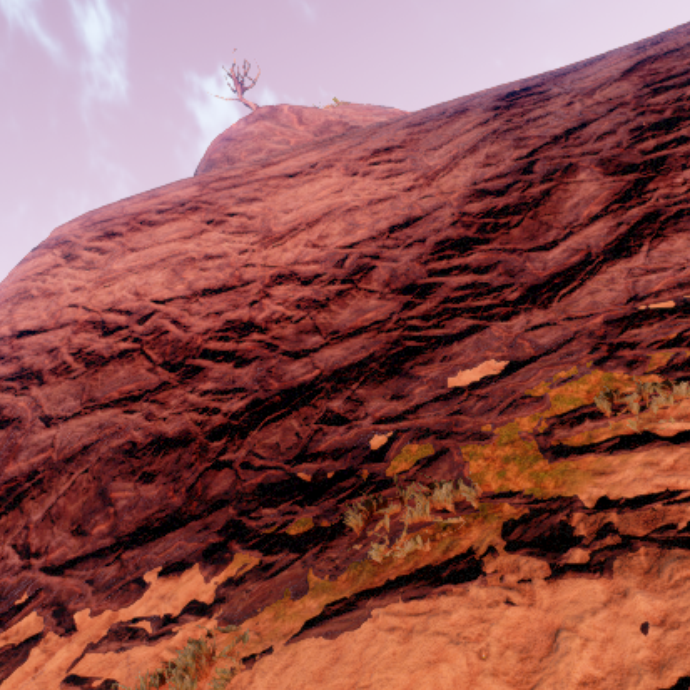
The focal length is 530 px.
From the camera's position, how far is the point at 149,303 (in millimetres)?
8471

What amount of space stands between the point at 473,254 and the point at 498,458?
3618mm

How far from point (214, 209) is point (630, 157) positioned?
7.86m

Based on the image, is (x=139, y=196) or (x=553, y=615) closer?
(x=553, y=615)

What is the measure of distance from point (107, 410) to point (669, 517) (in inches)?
230

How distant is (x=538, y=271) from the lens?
5.42m

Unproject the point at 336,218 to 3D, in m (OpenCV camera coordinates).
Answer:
(-0.13, -2.20, 8.92)

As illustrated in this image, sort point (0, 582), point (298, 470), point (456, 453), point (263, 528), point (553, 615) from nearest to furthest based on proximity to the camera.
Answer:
point (553, 615), point (456, 453), point (263, 528), point (298, 470), point (0, 582)

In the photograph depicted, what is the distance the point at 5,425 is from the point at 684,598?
7201 mm

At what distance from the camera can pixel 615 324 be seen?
4.00 m

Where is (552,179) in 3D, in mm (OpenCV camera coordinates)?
(2782, -2231, 6809)

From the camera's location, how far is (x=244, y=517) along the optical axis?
4175 mm

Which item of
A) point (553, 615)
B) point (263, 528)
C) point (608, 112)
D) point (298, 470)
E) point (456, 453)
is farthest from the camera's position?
point (608, 112)

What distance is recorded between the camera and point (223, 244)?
31.2ft

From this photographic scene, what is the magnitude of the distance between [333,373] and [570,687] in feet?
13.1

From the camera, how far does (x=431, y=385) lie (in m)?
4.55

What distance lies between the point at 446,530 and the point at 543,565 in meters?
0.66

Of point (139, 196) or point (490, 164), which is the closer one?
point (490, 164)

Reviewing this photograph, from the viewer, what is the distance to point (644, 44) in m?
9.68

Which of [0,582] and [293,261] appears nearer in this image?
[0,582]

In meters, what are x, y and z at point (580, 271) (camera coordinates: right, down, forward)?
(2.30, -0.73, 5.03)

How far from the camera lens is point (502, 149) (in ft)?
26.9

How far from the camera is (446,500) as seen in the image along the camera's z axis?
304 centimetres
